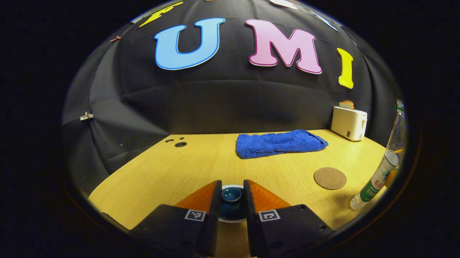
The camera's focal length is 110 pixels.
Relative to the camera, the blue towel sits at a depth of 375 mm.
